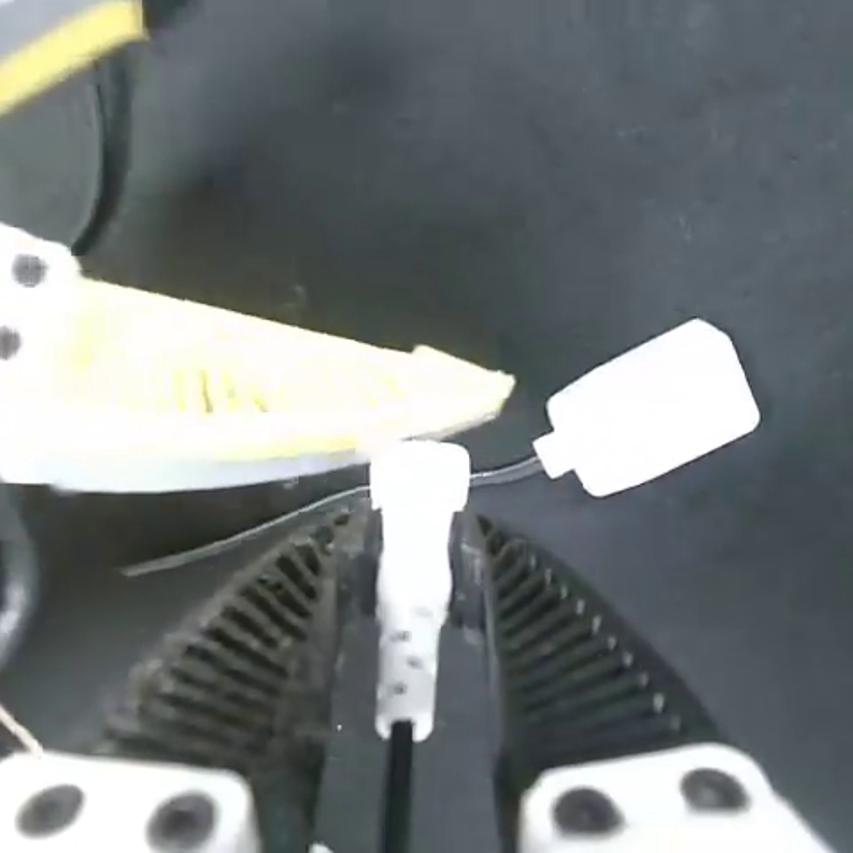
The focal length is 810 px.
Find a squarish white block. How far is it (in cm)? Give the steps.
Location: (651, 409)
Opposite edges: (543, 464), (741, 365)
Size in pixels = √((741 − 543)² + (464 − 365)²) = 221 px
True size ≈ 5.9 cm
Distance = focal length × true size ÷ size in pixels = 810 × 5.9 ÷ 221 = 21.6 cm
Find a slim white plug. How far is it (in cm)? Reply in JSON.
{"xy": [418, 613], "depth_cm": 12.7}
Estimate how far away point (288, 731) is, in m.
0.087
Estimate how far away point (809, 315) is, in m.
0.223
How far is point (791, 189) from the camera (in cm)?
21.2
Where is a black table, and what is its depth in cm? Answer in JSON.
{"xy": [825, 214], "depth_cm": 21.5}
